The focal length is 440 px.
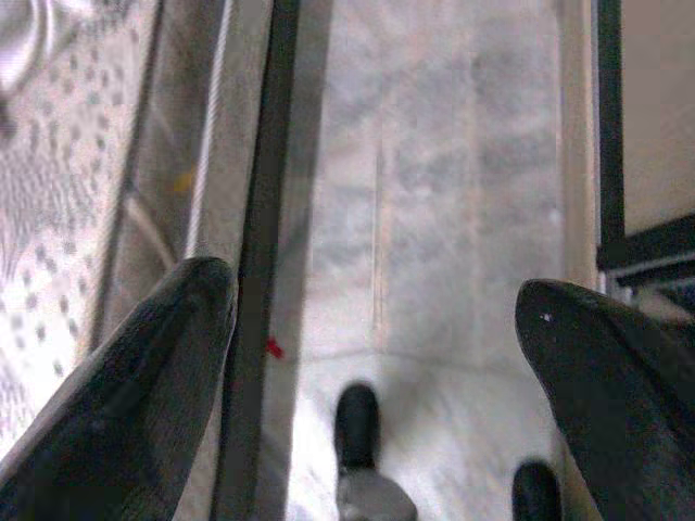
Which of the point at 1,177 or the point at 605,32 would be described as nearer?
the point at 1,177

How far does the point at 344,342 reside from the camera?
68.8 cm

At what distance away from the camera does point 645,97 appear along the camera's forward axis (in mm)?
558

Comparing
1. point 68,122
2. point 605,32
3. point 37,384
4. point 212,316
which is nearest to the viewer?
point 212,316

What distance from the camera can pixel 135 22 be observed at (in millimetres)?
321

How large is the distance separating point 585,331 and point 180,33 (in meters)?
0.383

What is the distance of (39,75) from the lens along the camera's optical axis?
1.023 feet

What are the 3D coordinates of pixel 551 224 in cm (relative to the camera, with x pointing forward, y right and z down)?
(72.7, 33.0, -6.2)

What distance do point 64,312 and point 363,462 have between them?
504 millimetres

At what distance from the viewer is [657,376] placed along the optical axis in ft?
0.210

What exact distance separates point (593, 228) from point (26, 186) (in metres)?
0.677

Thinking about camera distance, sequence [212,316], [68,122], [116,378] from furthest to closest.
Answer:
1. [68,122]
2. [212,316]
3. [116,378]

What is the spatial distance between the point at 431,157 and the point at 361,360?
35.7 centimetres

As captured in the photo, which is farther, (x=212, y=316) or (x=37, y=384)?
(x=37, y=384)

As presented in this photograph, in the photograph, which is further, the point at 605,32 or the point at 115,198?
the point at 605,32

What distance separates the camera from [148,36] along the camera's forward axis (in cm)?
32.4

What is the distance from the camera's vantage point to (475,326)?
69.2cm

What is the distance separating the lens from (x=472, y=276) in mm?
708

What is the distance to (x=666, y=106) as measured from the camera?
1.713 ft

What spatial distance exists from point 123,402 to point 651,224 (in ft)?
2.057

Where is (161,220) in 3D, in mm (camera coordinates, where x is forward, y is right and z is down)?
(338, -146, -31)

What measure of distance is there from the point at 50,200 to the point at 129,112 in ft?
0.265

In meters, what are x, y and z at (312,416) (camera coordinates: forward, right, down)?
(0.669, -0.059, 0.236)
